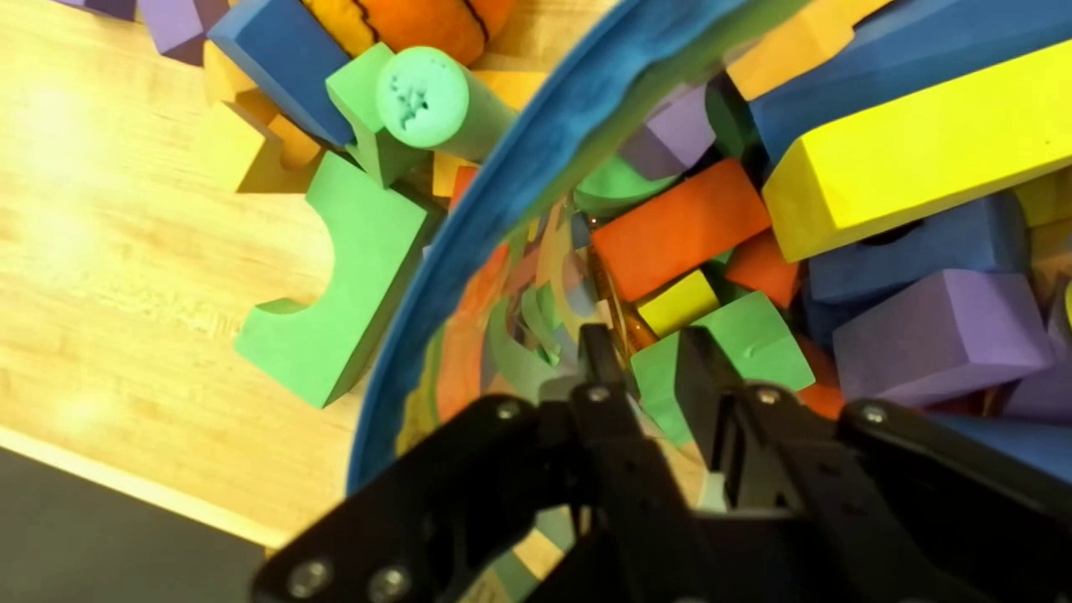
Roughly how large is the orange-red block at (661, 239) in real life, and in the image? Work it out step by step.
Real span ≈ 7.6 cm
Opposite edges: (607, 270), (754, 189)
Span in pixels = √((754 - 607)² + (270 - 189)²) = 168 px
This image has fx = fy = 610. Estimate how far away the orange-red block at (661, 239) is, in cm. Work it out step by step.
Depth = focal length × real span / span in pixels = 610 × 7.6 / 168 = 27.6 cm
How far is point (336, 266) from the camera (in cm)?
38.3
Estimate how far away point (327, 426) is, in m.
0.450
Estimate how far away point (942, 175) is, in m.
0.203
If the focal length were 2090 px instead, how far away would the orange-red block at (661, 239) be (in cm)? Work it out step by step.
Depth = focal length × real span / span in pixels = 2090 × 7.6 / 168 = 94.5 cm
